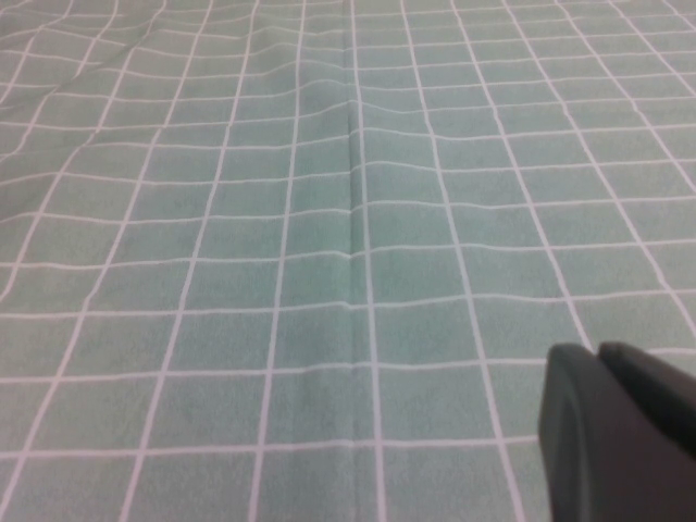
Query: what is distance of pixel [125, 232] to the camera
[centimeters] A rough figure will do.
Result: ~37cm.
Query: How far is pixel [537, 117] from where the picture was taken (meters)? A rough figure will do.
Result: ~0.44m.
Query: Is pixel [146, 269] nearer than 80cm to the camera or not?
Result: Yes.
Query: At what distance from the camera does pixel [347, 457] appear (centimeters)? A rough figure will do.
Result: ~25cm.
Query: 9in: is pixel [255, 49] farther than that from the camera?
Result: Yes.
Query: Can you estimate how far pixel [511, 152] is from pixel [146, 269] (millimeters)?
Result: ~228mm.
